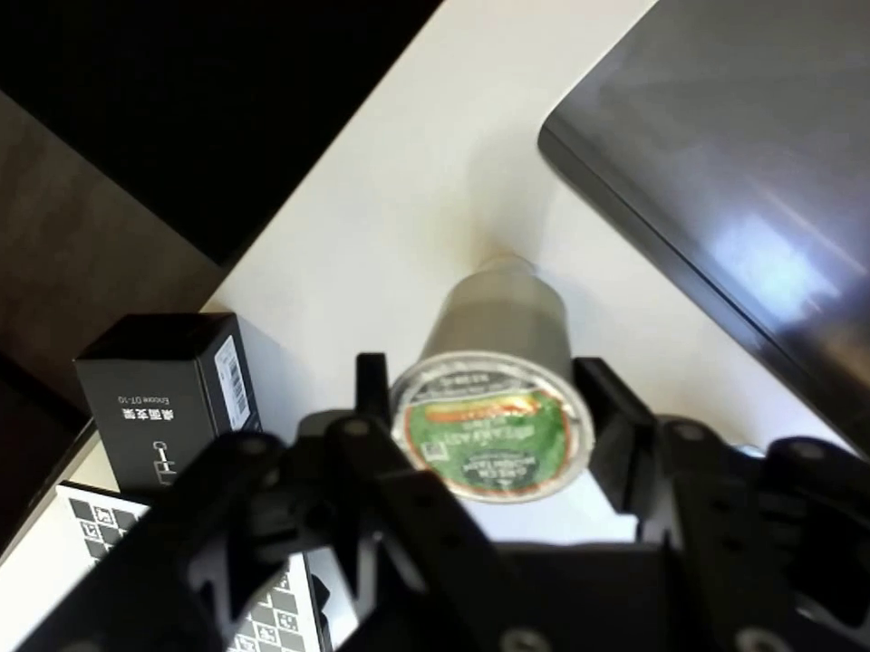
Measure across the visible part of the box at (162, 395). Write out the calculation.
Actual size: about 10.6 cm
Edge pixels: (95, 420), (247, 364)
Size in the image = sqrt((247 - 95)^2 + (420 - 364)^2) = 162 px
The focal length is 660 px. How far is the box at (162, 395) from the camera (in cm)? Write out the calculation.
Distance = focal length * actual size / size in the image = 660 * 10.6 / 162 = 43.2 cm
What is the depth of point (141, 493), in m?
0.467
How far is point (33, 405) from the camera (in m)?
1.651
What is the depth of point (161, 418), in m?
0.430
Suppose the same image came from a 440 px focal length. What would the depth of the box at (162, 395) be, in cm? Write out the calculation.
Distance = focal length * actual size / size in the image = 440 * 10.6 / 162 = 28.8 cm
